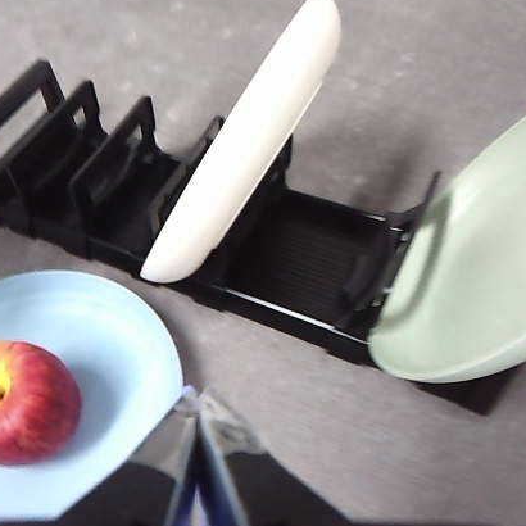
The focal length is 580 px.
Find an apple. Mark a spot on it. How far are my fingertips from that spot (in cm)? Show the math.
Where the fingertips would meet: at (198, 408), depth ≈ 13.4 cm
Apple: at (16, 402), depth ≈ 30.6 cm
Ahead = object depth − fingertip depth = 30.6 − 13.4 = 17.2 cm
Right of the fingertips ≈ -9.6 cm
Down from the fingertips ≈ 3.0 cm
Distance = √(ahead² + right² + down²) = √(17.2² + (-9.6)² + 3.0²) = 19.9 cm
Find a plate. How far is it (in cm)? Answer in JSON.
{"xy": [105, 344], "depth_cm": 39.8}
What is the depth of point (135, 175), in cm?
47.9
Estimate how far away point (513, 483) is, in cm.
32.3
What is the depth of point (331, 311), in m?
0.39
